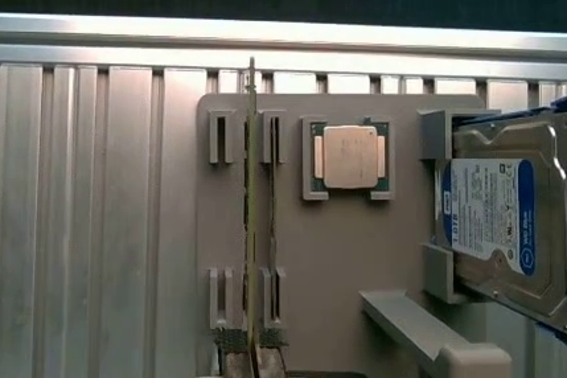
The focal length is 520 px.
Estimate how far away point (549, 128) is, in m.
0.243
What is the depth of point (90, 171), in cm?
37.6
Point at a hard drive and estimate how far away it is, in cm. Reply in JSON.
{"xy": [533, 226], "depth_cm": 25.5}
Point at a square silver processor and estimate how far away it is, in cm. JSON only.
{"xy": [350, 147], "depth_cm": 35.8}
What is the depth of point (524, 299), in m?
0.263
